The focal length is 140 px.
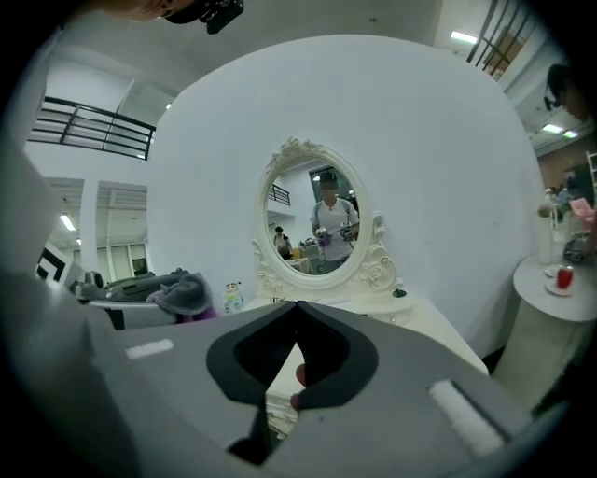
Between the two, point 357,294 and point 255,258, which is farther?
point 255,258

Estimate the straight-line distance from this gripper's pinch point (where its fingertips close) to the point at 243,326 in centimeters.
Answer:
4.6

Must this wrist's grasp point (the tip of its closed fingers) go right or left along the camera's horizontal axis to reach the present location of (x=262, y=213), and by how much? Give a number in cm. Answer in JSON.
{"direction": "left", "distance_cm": 17.9}

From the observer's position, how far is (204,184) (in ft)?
2.534

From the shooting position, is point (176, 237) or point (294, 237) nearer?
point (294, 237)

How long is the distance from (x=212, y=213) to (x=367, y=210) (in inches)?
32.58

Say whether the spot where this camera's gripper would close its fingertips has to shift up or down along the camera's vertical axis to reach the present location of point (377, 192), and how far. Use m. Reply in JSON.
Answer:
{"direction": "up", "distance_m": 0.224}

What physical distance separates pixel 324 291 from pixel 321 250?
18.6cm

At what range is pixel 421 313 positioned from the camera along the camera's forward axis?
405 millimetres

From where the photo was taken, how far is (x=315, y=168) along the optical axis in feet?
2.019

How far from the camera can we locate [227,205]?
72.7 cm

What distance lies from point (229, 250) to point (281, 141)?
2.087 feet

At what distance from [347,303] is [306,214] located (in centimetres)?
43.0

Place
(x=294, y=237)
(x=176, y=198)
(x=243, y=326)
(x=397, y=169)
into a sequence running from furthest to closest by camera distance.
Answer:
(x=176, y=198), (x=294, y=237), (x=397, y=169), (x=243, y=326)

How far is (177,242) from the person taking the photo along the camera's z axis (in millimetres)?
890

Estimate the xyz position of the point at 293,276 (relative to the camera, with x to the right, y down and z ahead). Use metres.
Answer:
(-0.028, 0.193, 0.646)

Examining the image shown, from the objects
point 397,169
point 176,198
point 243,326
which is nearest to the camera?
point 243,326

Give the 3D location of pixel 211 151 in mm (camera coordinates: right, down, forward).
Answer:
(-574, -549, 750)

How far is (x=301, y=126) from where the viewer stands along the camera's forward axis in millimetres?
579

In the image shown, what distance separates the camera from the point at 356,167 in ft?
1.704

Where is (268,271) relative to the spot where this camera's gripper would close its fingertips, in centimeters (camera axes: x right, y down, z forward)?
(-15.0, 12.5, 58.3)

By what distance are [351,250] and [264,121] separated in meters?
0.807

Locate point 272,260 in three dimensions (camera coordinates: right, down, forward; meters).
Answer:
(-0.130, 0.118, 0.674)

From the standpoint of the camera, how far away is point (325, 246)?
0.639m

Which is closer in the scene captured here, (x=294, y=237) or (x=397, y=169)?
(x=397, y=169)

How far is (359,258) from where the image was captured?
53.9cm

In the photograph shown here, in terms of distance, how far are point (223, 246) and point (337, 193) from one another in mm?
672
